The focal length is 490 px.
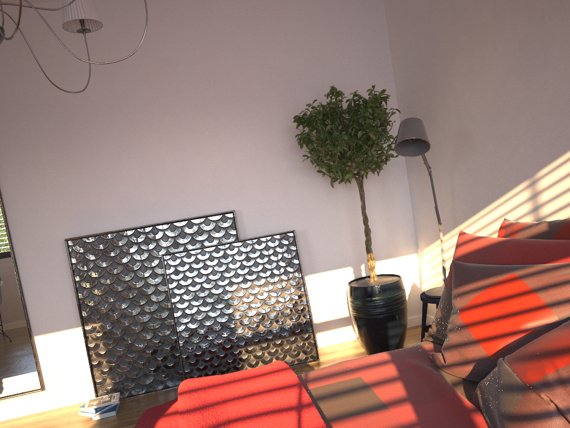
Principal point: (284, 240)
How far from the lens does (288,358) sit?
3760 mm

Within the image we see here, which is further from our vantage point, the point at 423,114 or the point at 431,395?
the point at 423,114

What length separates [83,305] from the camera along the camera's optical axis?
11.8ft

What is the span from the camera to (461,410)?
1.63 m

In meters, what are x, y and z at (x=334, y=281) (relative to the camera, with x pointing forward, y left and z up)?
(4.09, -0.41, -0.34)

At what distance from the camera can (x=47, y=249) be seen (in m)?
3.62

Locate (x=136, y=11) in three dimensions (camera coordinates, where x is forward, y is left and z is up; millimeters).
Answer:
(3633, 1093, 1687)

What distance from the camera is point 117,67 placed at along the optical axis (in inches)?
143

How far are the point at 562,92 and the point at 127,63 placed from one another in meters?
2.87

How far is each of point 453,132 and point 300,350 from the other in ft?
6.34

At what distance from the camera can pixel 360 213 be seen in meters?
4.09

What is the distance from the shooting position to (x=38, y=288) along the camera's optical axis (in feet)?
11.9

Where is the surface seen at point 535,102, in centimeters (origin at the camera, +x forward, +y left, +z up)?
(257, -131, 72)

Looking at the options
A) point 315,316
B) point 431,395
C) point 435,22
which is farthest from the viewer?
point 315,316

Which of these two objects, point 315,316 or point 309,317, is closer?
point 309,317

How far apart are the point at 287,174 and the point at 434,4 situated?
1573 millimetres

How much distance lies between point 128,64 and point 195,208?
116 cm

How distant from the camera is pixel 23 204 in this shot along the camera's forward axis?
3.57m

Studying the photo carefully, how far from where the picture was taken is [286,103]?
12.8 ft

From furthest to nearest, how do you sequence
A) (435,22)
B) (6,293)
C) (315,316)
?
(315,316) → (6,293) → (435,22)

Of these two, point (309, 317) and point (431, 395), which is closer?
point (431, 395)

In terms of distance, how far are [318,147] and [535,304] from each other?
1905mm

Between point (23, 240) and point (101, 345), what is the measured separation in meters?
0.95
